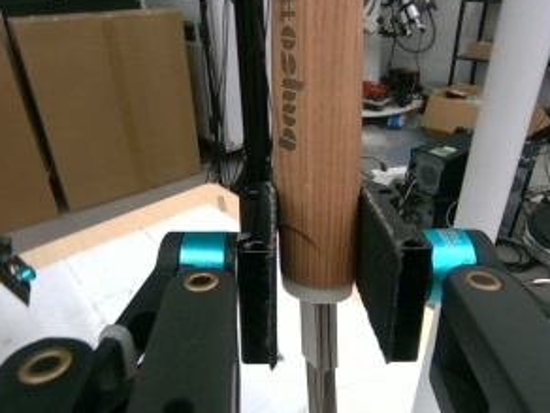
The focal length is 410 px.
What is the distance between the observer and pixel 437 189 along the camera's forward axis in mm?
1661

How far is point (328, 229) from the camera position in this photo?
88 millimetres

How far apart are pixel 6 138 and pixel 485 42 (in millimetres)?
2961

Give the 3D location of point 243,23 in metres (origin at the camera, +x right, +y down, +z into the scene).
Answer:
(-0.105, -0.619, 1.374)

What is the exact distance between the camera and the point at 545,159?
8.018 feet

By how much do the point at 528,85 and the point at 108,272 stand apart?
0.581 metres

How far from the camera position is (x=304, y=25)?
0.078 m

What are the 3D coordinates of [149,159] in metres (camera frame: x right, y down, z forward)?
(-0.652, -0.245, 2.126)

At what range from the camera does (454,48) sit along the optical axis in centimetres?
304.9

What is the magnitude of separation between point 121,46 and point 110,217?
79.1 cm

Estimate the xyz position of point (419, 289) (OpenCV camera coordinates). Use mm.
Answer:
(25, 14, 71)

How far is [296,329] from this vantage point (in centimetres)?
48.9

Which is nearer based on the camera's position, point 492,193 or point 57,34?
point 492,193

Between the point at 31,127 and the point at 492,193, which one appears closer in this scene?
the point at 492,193

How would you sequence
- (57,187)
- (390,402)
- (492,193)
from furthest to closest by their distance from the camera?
1. (57,187)
2. (390,402)
3. (492,193)

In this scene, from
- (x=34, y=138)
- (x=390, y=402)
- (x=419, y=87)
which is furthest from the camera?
(x=419, y=87)

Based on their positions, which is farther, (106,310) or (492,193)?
(106,310)

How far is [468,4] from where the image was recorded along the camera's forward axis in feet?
9.626

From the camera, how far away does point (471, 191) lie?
17.1cm

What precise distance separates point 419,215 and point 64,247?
1.491 m

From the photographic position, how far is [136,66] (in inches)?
75.08

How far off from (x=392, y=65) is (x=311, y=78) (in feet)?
12.312

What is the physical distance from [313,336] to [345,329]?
0.419 metres
